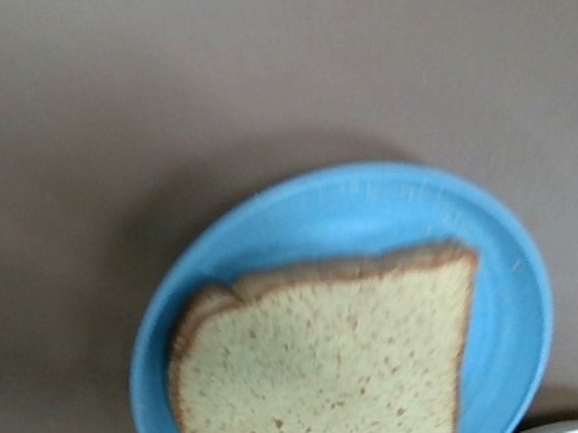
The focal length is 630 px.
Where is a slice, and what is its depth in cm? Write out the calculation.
Position in the image: (321, 367)
Edges: (170, 389), (465, 344)
Span in pixels = √((465 − 170)² + (389 − 344)²) = 298 px
Real span ≈ 12.7 cm
Distance = focal length × real span / span in pixels = 630 × 12.7 / 298 = 26.8 cm
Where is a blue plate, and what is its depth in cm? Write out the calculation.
Position in the image: (354, 209)
Edges: (137, 430), (544, 269)
Span in pixels = √((544 − 137)² + (430 − 269)²) = 438 px
Real span ≈ 18.7 cm
Distance = focal length × real span / span in pixels = 630 × 18.7 / 438 = 26.9 cm
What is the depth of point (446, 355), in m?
0.272
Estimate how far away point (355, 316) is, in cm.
25.7
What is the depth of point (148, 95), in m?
0.238
